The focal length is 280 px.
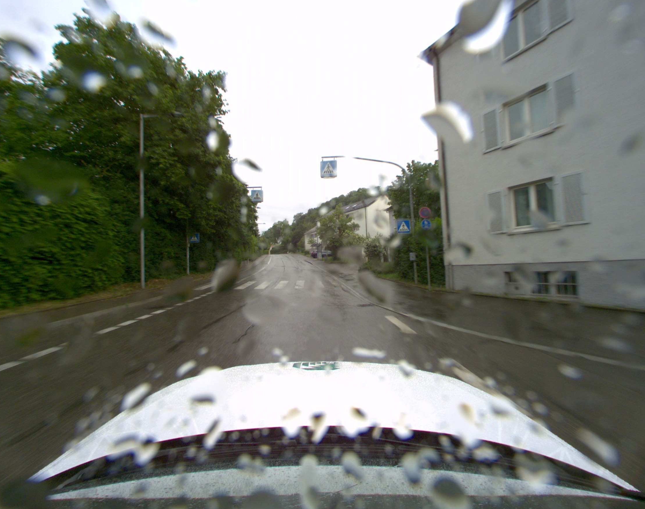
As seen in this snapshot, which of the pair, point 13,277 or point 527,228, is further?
point 527,228

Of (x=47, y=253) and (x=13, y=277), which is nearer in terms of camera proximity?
(x=13, y=277)

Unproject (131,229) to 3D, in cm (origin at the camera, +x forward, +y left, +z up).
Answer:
(1258, 881, 112)

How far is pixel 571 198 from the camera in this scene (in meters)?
7.94

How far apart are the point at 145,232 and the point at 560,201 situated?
1605 centimetres

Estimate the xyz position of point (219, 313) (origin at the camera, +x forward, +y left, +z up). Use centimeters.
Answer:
(760, 284, -160)

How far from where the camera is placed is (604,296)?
24.5ft

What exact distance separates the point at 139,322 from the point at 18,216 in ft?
15.3

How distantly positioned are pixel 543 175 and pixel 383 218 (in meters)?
50.4

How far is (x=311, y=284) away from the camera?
1523 cm

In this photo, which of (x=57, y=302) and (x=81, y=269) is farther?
(x=81, y=269)

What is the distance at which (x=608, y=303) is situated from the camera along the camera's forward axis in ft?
24.3

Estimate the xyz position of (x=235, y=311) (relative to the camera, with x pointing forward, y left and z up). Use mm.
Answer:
(7720, 2432, -1580)

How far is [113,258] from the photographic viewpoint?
1069cm

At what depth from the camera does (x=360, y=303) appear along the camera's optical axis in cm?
896

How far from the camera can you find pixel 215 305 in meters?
8.87

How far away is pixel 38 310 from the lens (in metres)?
7.25

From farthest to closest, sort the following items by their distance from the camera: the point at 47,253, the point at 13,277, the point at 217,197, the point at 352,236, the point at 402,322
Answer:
the point at 352,236, the point at 217,197, the point at 47,253, the point at 13,277, the point at 402,322

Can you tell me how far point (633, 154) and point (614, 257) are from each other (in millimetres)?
2450

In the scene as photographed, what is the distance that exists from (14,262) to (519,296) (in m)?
14.4

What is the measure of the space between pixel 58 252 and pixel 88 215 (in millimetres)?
1675

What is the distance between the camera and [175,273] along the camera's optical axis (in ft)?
53.8

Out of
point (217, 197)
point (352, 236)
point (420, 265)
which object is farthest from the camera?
point (352, 236)
